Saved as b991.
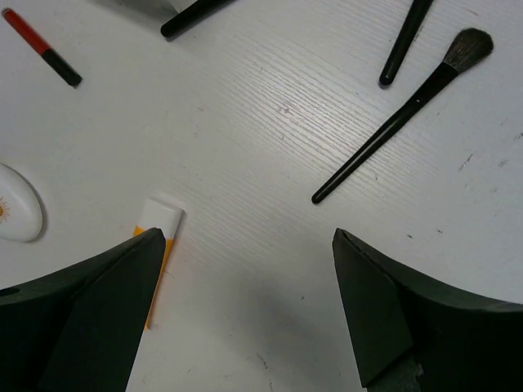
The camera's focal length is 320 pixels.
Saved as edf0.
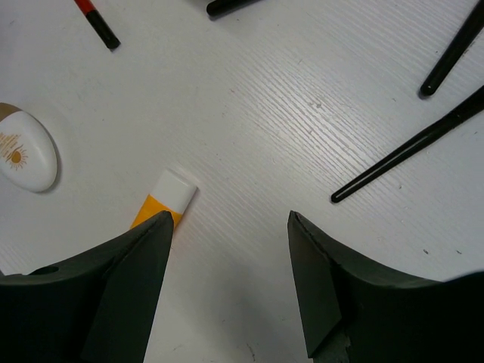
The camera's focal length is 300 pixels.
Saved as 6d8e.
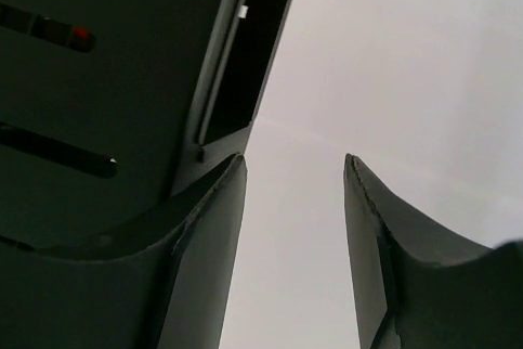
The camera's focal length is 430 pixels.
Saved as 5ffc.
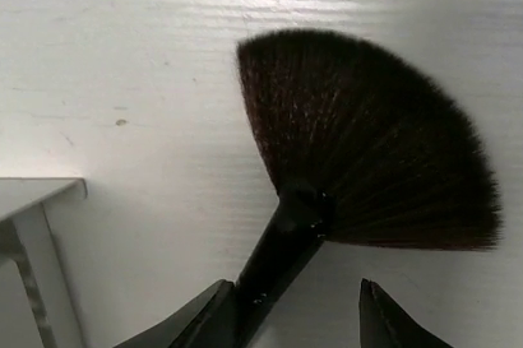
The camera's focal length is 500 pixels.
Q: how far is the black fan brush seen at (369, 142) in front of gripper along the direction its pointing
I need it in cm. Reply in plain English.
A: Around 2.1 cm forward.
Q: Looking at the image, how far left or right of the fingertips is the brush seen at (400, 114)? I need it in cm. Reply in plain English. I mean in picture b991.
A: Probably 11.0 cm right.
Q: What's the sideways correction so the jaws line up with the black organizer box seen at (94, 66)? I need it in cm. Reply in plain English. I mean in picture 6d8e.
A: For the black organizer box seen at (94, 66): 5.3 cm left.
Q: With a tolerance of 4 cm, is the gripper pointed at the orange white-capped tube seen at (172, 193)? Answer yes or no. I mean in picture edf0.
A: no
